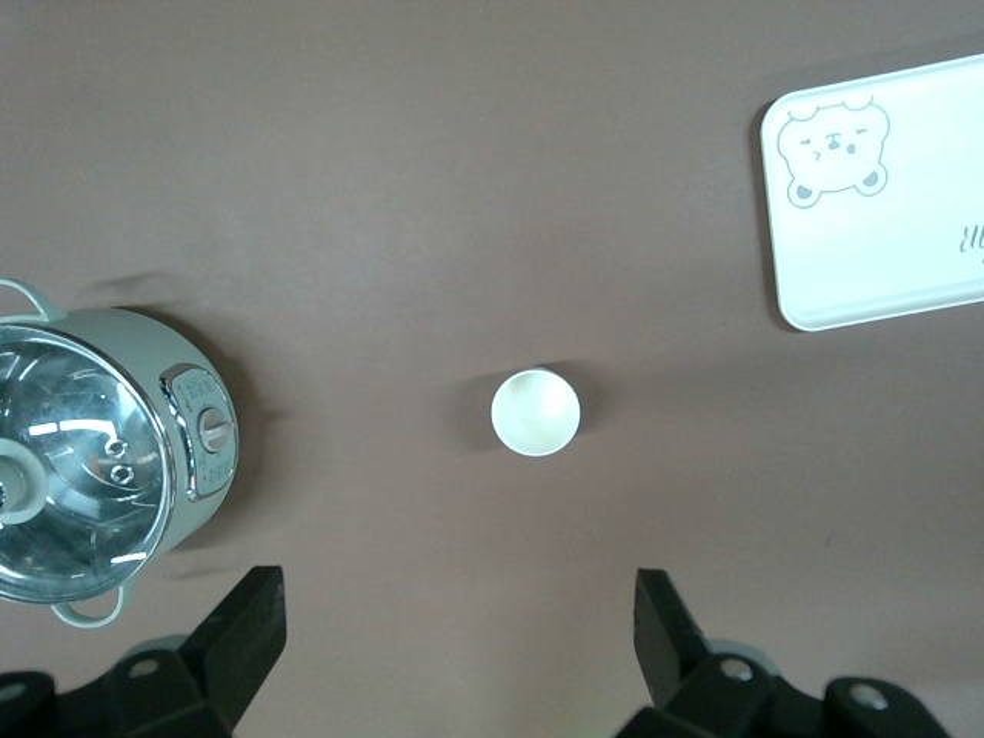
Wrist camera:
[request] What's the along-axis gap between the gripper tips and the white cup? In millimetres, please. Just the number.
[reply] 436
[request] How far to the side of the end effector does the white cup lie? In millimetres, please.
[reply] right by 47
